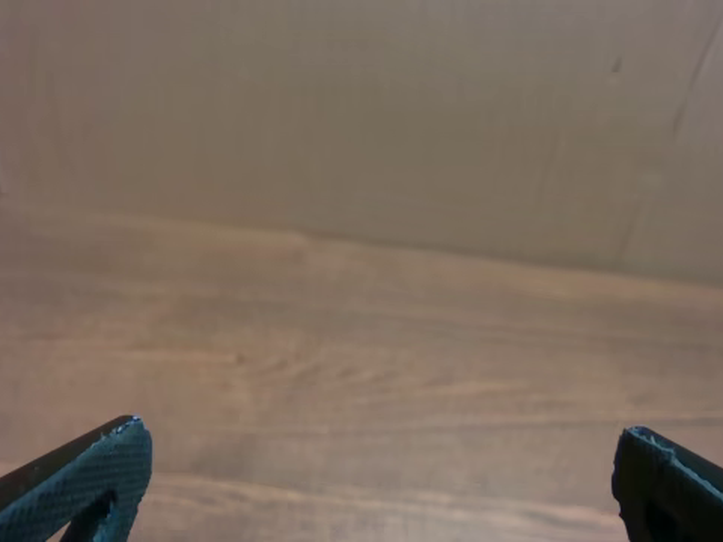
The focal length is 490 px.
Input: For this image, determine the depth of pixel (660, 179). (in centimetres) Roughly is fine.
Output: Approximately 61 cm
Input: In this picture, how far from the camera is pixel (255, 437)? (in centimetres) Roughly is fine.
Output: Approximately 35 cm
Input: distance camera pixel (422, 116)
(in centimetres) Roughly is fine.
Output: Approximately 57 cm
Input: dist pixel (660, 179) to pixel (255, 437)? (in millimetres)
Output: Approximately 578 mm
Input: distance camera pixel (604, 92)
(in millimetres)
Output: Approximately 556 mm
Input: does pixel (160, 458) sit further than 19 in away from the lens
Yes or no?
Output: No
